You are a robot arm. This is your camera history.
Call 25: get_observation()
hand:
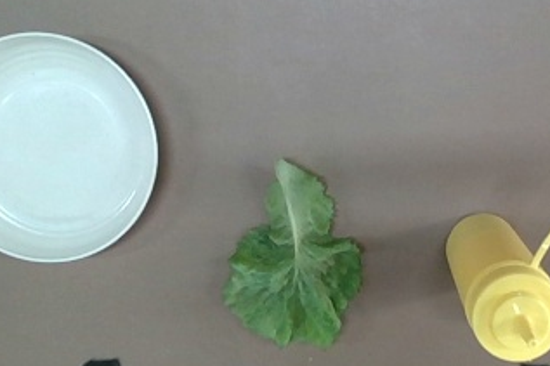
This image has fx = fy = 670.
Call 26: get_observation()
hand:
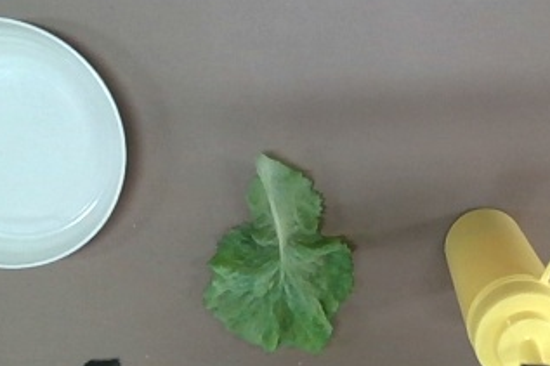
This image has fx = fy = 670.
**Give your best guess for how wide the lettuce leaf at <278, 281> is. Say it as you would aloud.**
eleven centimetres

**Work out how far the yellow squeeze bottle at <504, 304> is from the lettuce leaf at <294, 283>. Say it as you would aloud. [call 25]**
twenty-two centimetres

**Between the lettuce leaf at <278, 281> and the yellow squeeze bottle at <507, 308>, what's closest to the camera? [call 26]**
the yellow squeeze bottle

